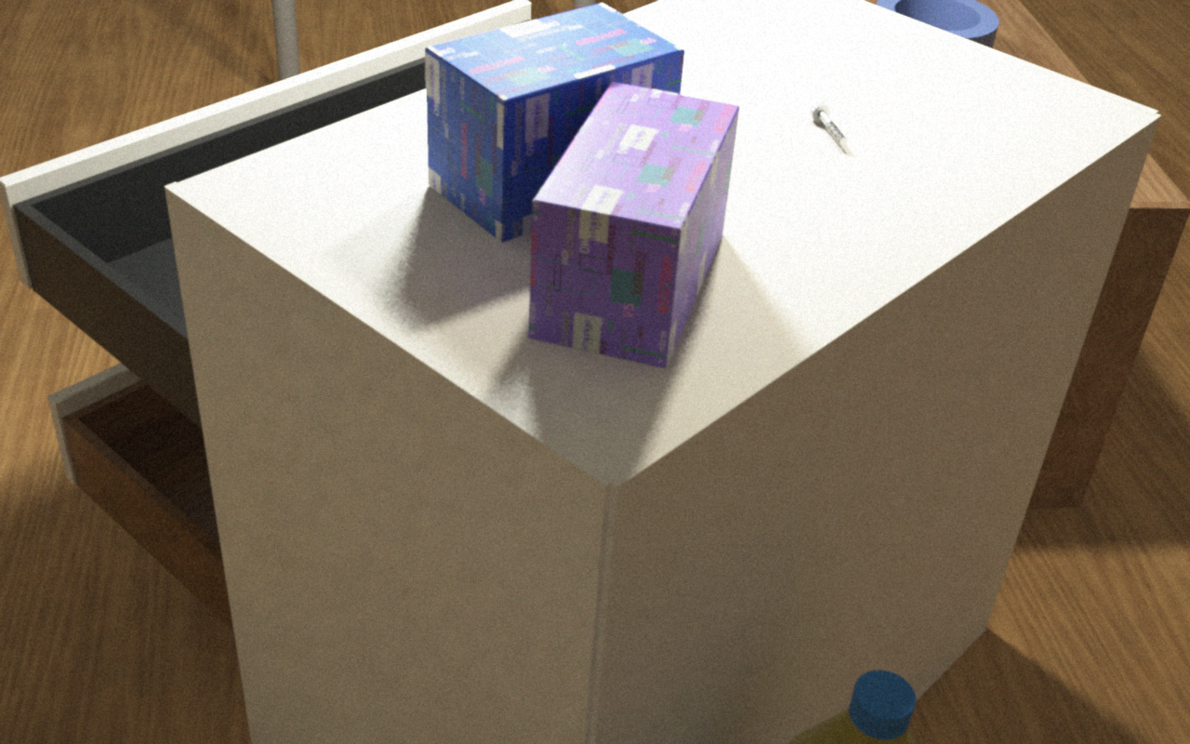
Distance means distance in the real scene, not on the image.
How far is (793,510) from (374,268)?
0.24 metres

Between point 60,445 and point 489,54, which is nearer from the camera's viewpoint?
point 489,54

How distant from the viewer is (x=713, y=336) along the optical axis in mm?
624

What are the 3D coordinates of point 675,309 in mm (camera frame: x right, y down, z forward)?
(35, -27, 589)

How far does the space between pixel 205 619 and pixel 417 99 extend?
1.639ft

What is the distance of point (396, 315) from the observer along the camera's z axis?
0.62 m

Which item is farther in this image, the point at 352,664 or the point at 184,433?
the point at 184,433

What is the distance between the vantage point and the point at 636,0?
2125 millimetres

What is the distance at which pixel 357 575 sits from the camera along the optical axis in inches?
28.93

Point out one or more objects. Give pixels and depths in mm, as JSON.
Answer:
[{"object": "box", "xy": [528, 104], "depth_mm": 639}]

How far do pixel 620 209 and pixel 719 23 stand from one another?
1.263ft

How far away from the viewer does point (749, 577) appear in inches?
26.97

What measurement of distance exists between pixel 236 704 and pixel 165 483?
0.18m

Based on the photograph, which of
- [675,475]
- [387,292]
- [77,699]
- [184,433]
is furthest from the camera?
[184,433]

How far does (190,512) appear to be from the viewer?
1030mm

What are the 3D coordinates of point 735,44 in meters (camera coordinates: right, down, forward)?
(0.091, -0.213, 0.883)

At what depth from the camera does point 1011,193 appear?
2.446ft

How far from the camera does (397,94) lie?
1.09 meters
